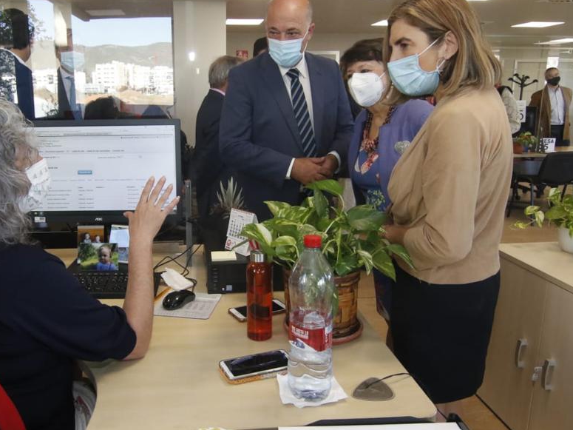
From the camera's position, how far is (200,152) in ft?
12.0

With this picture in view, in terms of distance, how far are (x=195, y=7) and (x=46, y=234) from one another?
603 cm

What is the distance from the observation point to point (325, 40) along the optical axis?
38.4 feet

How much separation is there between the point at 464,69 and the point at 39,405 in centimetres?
133

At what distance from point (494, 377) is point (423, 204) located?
124 cm

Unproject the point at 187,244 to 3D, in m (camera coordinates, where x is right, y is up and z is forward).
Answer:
(-0.39, -0.12, 2.02)

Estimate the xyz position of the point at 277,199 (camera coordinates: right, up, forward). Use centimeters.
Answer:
(-4, 7, 233)

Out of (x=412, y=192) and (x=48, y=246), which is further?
(x=48, y=246)

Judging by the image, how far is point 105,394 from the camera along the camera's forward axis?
107cm

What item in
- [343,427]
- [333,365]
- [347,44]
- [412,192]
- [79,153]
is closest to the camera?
[343,427]

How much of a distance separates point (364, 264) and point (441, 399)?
63cm

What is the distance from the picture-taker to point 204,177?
145 inches

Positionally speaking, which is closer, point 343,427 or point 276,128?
point 343,427

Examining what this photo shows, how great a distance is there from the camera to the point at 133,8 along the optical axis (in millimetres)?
5624

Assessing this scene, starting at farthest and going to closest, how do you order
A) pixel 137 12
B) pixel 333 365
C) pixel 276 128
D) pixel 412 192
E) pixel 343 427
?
pixel 137 12 > pixel 276 128 > pixel 412 192 > pixel 333 365 > pixel 343 427

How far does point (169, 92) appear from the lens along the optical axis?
5982mm

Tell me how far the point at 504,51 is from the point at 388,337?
12056mm

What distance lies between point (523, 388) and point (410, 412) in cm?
131

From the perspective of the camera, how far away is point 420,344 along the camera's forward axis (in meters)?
1.59

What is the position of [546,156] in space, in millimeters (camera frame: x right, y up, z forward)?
(2750, 627, 5927)

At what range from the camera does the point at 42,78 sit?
578 cm

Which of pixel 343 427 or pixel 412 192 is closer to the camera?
pixel 343 427

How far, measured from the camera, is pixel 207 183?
3.72 metres
